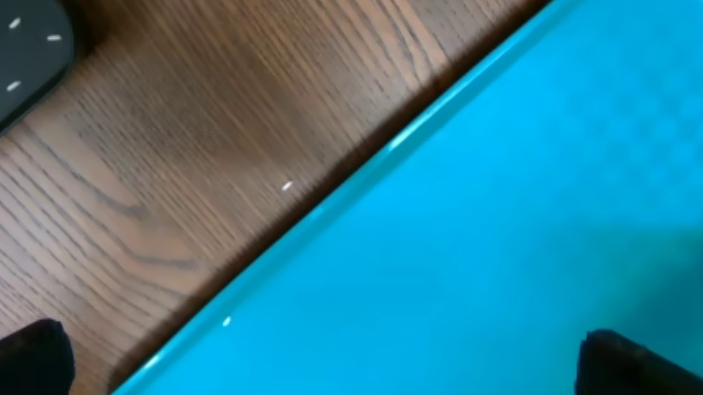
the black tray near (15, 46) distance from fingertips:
8 in.
